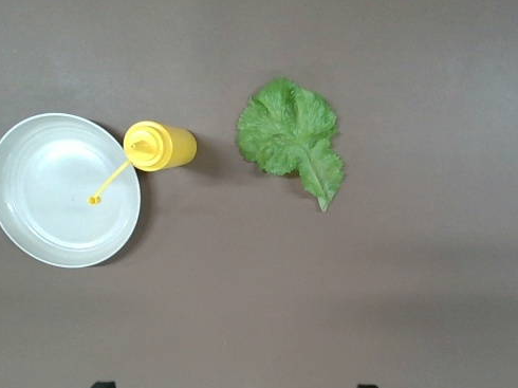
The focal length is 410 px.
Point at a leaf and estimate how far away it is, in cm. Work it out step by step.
Position in the image: (287, 126)
Endpoints: (248, 104), (341, 166)
Size in pixels = √((341 − 248)² + (166 − 104)²) = 112 px
True size ≈ 14.1 cm
Depth = focal length × true size ÷ size in pixels = 410 × 14.1 ÷ 112 = 51.6 cm
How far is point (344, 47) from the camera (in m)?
0.50
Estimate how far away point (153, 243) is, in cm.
56.0
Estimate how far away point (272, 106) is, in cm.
50.2
